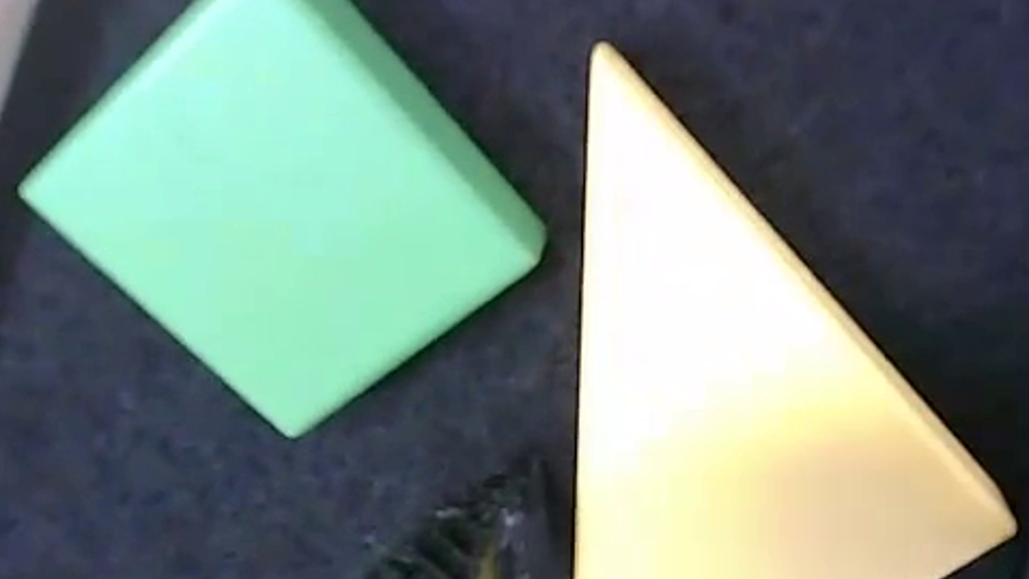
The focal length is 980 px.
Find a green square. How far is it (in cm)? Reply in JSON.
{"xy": [272, 190], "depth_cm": 9.1}
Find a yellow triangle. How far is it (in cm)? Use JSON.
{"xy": [745, 478], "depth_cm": 11.0}
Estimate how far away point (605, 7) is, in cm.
9.0
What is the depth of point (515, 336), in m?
0.108
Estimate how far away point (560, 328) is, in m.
0.107
